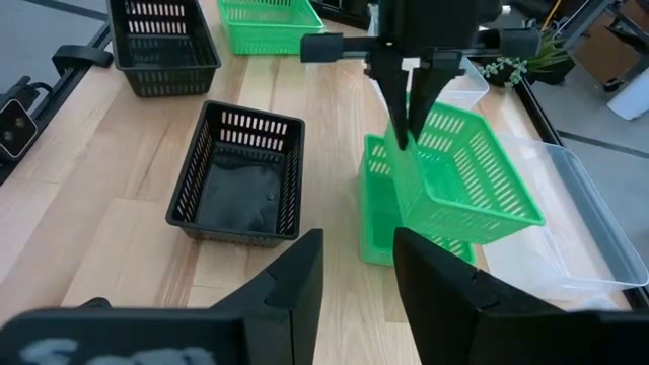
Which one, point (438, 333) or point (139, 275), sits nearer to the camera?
point (438, 333)

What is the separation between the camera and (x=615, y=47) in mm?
2763

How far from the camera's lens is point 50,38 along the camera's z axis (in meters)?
1.359

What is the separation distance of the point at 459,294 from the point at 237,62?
49.3cm

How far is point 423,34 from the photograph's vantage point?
21.6 cm

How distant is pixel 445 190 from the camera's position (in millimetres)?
355

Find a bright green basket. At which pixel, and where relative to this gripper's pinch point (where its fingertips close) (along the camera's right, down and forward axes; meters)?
[472, 177], offset (0.138, -0.025, 0.231)

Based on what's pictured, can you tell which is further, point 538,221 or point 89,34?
point 89,34

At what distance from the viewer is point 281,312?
0.178ft

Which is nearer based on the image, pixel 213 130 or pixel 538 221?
pixel 538 221

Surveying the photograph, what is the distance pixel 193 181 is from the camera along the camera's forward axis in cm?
31.3

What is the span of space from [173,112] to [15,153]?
152 mm

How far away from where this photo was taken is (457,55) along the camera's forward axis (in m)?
0.248

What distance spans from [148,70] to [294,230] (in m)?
0.245

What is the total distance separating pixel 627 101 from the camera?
2.575 meters

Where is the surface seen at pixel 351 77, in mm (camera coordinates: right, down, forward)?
(39, -174, 538)

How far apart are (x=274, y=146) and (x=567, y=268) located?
0.400 meters

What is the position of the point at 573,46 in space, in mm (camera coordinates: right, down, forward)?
(2216, -1247, 2946)
